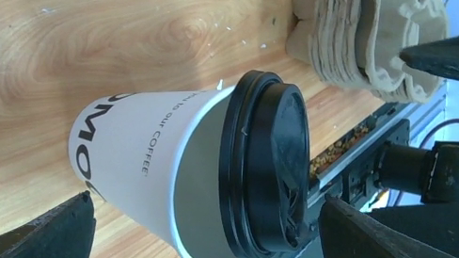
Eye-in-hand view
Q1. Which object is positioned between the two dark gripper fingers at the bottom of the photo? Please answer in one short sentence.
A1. A white paper cup with a black lid is between the gripper fingers.

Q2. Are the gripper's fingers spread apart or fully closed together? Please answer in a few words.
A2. Spread apart.

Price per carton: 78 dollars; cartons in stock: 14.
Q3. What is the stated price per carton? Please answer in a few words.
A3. 78 dollars.

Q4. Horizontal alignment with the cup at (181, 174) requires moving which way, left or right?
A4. left

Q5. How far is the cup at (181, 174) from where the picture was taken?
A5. 16.3 cm

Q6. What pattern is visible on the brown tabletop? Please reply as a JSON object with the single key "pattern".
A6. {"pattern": "wood grain"}

